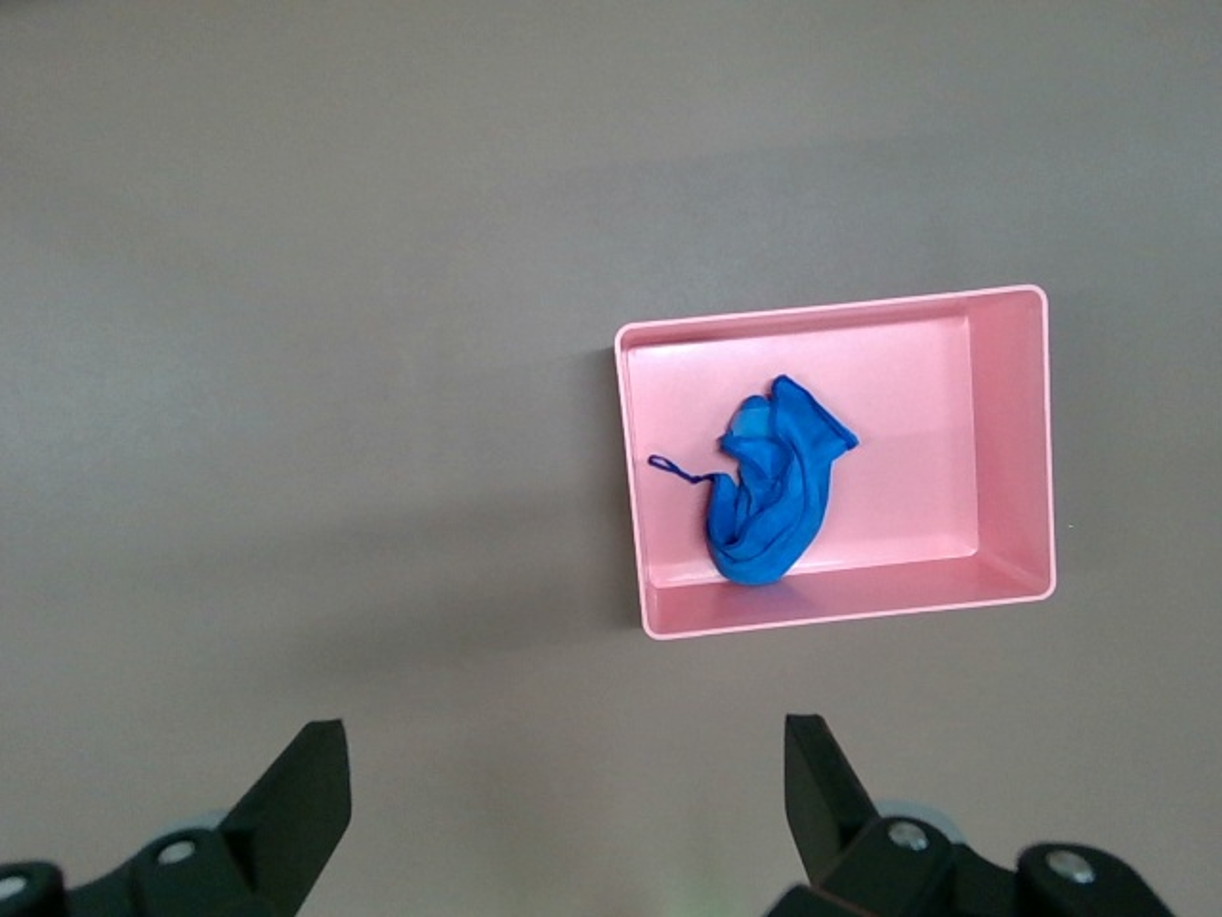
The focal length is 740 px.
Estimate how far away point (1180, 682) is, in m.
0.688
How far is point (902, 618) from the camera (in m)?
0.679
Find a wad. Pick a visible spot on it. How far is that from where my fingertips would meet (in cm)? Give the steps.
Where the fingertips would meet: at (566, 730), depth ≈ 16.4 cm
Wad: at (774, 501), depth ≈ 62.6 cm
Ahead = object depth - fingertip depth = 62.6 - 16.4 = 46.2 cm
Right of the fingertips ≈ 14.5 cm
Down from the fingertips ≈ -2.6 cm
Total distance = √(ahead² + right² + down²) = √(46.2² + 14.5² + (-2.6)²) = 48.5 cm
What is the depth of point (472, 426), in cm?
65.3
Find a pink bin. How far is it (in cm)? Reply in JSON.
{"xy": [1012, 449], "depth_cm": 59.7}
